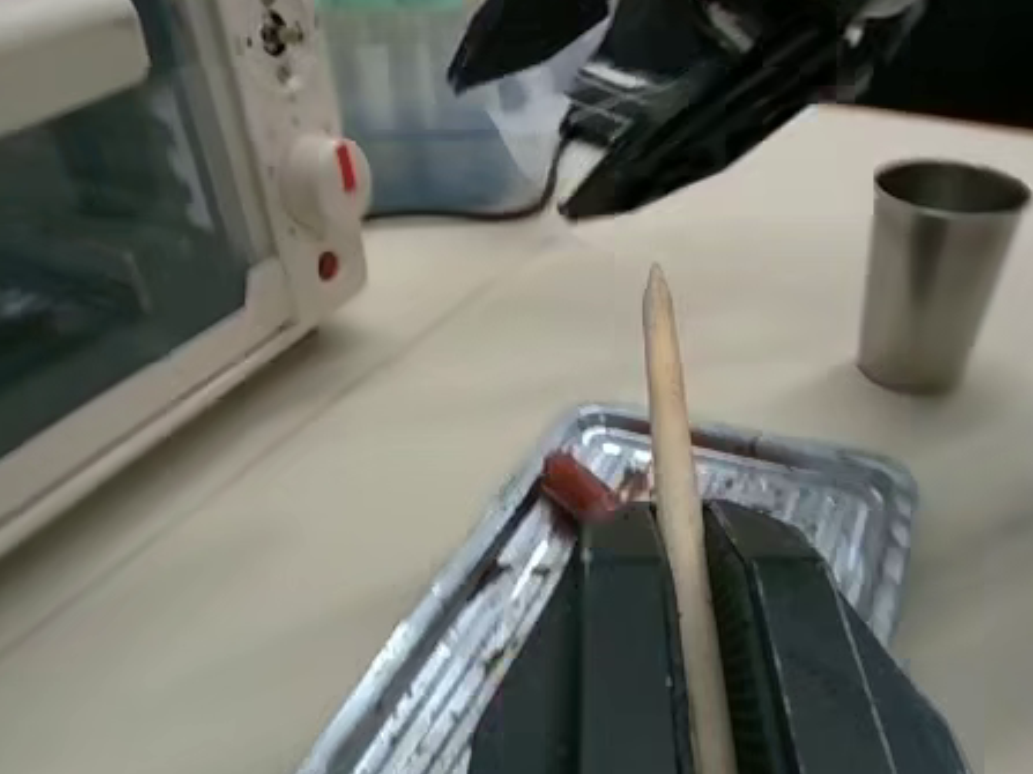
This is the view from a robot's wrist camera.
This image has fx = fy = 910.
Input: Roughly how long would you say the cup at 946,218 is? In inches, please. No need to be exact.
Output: roughly 4 in
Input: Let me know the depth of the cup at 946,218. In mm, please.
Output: roughly 343 mm
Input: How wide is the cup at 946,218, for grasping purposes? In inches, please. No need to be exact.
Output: roughly 2 in
